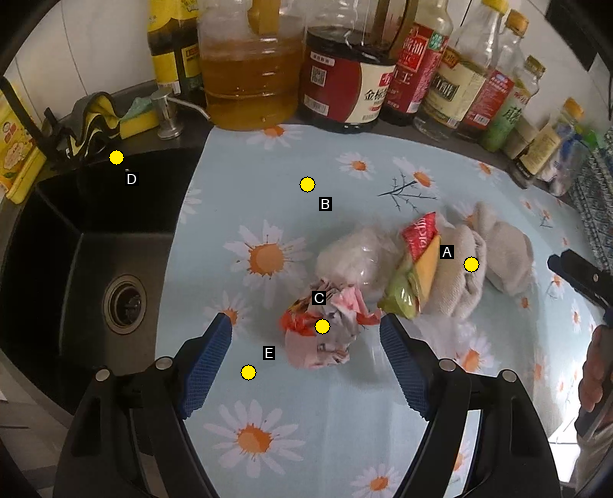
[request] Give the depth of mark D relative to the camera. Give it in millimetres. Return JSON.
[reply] {"estimate_mm": 211}
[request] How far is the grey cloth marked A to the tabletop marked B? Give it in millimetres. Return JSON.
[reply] {"estimate_mm": 152}
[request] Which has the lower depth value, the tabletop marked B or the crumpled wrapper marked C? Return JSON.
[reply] {"estimate": "crumpled wrapper"}
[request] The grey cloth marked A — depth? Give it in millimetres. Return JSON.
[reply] {"estimate_mm": 133}
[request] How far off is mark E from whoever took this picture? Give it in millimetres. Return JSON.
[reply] {"estimate_mm": 142}
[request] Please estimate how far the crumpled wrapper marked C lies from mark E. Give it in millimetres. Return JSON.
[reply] {"estimate_mm": 72}
